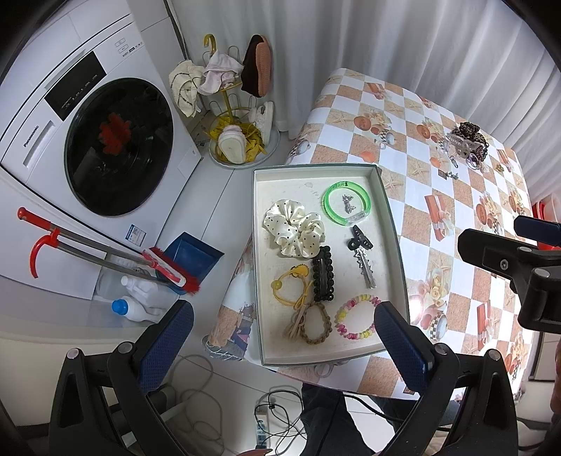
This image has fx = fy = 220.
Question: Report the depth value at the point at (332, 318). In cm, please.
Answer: I'd estimate 29.0 centimeters.

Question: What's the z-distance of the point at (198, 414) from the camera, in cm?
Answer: About 68.4 centimeters.

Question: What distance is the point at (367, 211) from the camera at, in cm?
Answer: It's about 32.5 centimeters away.

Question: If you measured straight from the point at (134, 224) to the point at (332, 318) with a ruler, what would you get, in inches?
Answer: About 32.5 inches apart.

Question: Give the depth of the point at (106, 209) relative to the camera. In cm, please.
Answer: 56.1 centimeters, roughly.

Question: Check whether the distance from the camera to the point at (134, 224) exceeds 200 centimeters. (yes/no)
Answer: no

